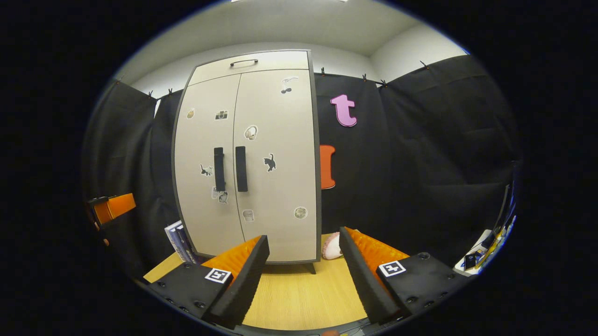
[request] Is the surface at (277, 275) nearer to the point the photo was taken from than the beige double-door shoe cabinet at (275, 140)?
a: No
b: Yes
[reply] a: No
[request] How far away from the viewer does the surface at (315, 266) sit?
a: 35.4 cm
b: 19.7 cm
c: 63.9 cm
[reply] c: 63.9 cm
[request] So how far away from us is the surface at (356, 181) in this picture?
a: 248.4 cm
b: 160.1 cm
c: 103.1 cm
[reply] c: 103.1 cm
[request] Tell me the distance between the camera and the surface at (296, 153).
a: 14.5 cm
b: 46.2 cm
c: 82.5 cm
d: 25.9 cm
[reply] b: 46.2 cm
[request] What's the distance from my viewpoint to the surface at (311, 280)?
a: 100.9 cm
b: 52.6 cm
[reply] b: 52.6 cm
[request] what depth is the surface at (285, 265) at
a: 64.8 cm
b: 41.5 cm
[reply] a: 64.8 cm
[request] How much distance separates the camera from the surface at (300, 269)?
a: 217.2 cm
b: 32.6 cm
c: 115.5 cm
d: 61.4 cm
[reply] d: 61.4 cm
